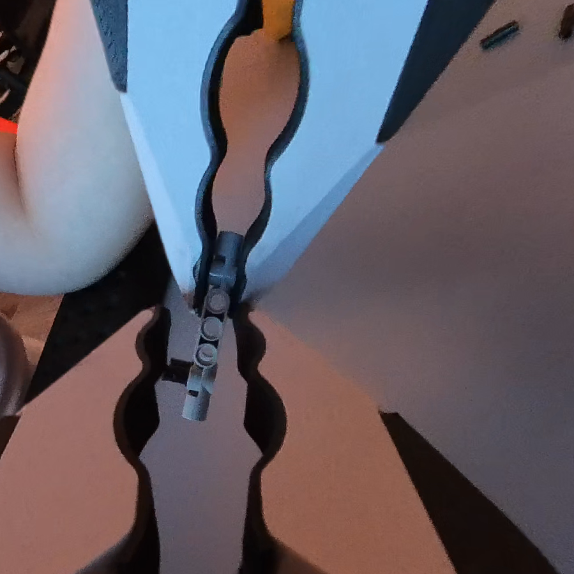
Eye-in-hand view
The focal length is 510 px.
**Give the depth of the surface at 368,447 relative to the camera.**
88 mm

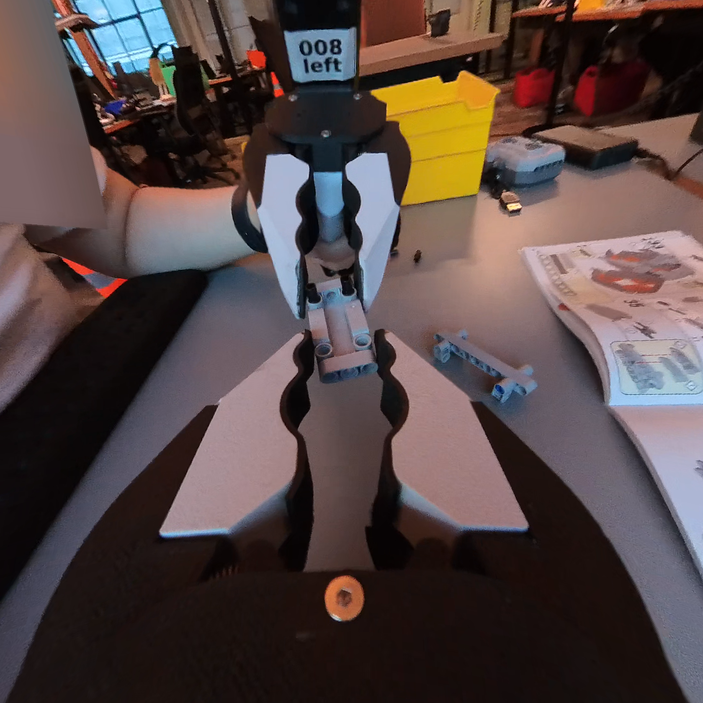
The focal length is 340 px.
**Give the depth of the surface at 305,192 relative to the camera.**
187 mm

